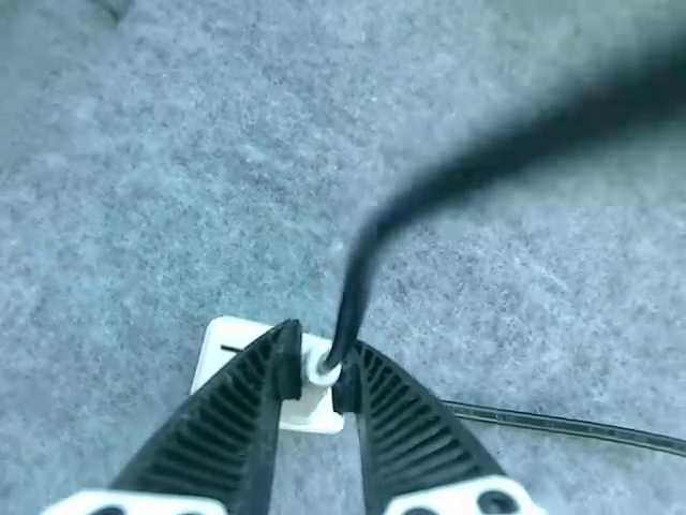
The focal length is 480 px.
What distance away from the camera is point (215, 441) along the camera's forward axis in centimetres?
8.9

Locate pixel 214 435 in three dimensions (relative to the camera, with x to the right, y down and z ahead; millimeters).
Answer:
(-26, 33, 90)

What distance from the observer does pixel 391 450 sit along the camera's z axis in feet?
0.296

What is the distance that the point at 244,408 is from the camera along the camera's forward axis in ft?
0.316

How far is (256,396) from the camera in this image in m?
0.100

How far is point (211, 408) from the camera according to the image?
0.094m

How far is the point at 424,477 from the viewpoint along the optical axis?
8.4cm

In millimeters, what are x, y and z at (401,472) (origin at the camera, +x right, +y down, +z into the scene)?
(8, 38, 86)

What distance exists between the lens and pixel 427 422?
0.095 m

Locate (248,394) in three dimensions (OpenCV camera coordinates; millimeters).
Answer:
(-22, 28, 100)

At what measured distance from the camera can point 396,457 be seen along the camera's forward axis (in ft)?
0.291

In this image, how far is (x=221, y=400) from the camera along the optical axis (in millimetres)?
96
